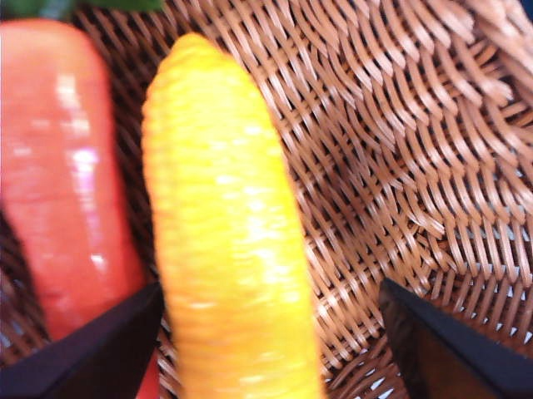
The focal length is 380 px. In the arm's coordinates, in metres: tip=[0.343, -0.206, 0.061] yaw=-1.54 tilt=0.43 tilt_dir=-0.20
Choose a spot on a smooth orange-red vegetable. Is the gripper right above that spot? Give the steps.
Smooth orange-red vegetable: pixel (58, 174)
Going straight down, the gripper lands at: (276, 290)
Error right in the image ≈ -0.062 m
Error up in the image ≈ 0.036 m
Image right, in the arm's axes = (cos(yaw), sin(yaw)) = (cos(-1.54), sin(-1.54)) = (0.031, -1.000)
Image up, in the arm's axes = (-sin(yaw), cos(yaw)) = (1.000, 0.031)
Move = error right · image right + error up · image up = -0.062 · (0.031, -1.000) + 0.036 · (1.000, 0.031) = (0.034, 0.063) m
Goal = tip + move = (0.343, -0.206) + (0.034, 0.063) = (0.377, -0.143) m
Distance to move = √(0.034² + 0.063²) = 0.072 m
Lined up (within 0.02 m)? 0.072 ≥ 0.02, so no
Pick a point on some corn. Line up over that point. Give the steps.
Corn: pixel (229, 241)
Going straight down, the gripper lands at: (276, 290)
Error right in the image ≈ -0.014 m
Error up in the image ≈ 0.017 m
Image right, in the arm's axes = (cos(yaw), sin(yaw)) = (cos(-1.54), sin(-1.54)) = (0.031, -1.000)
Image up, in the arm's axes = (-sin(yaw), cos(yaw)) = (1.000, 0.031)
Move = error right · image right + error up · image up = -0.014 · (0.031, -1.000) + 0.017 · (1.000, 0.031) = (0.017, 0.015) m
Goal = tip + move = (0.343, -0.206) + (0.017, 0.015) = (0.360, -0.191) m
Distance to move = √(0.017² + 0.015²) = 0.023 m
Lined up before moving (within 0.02 m)? 0.023 ≥ 0.02, so no
